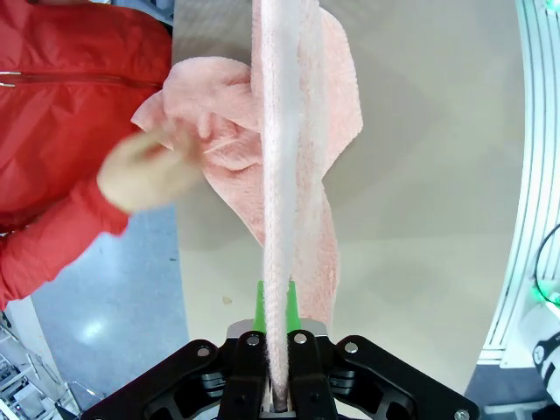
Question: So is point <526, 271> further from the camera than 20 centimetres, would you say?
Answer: yes

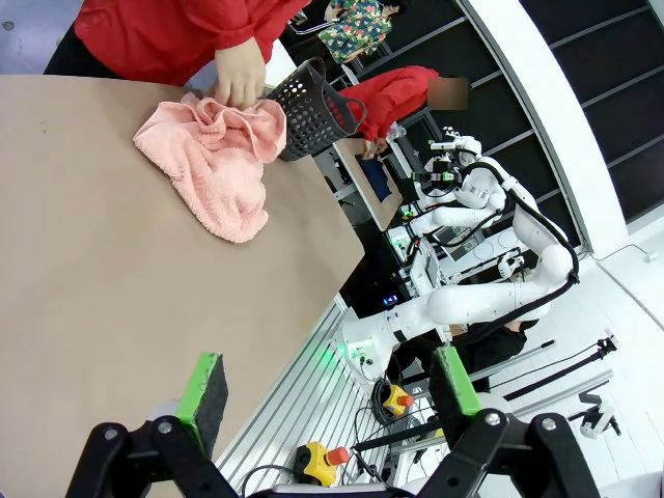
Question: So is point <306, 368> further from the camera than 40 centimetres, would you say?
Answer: yes

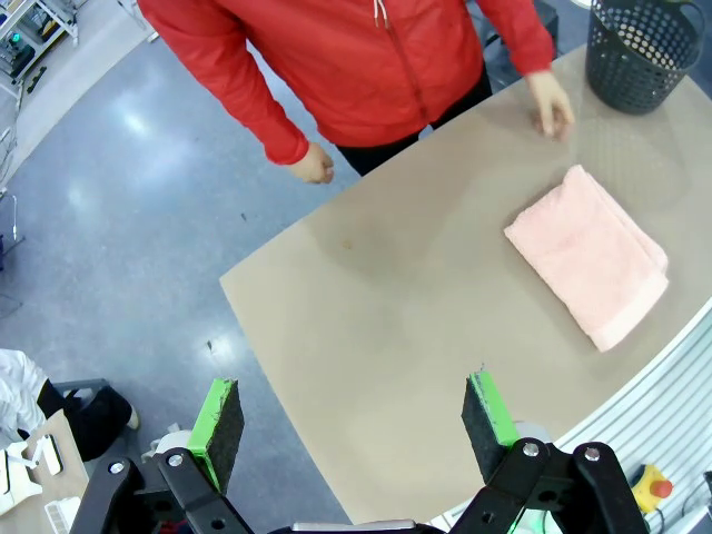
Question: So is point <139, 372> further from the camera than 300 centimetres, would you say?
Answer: no

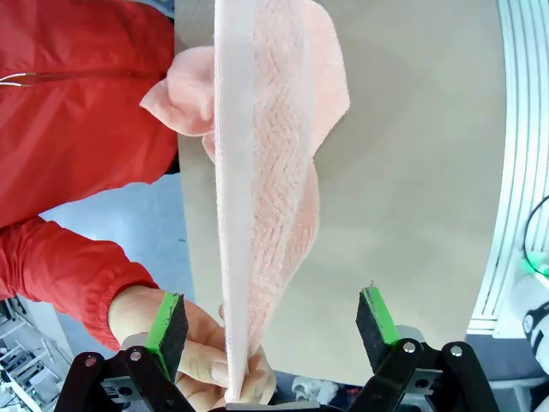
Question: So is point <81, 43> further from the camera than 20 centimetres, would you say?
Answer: yes

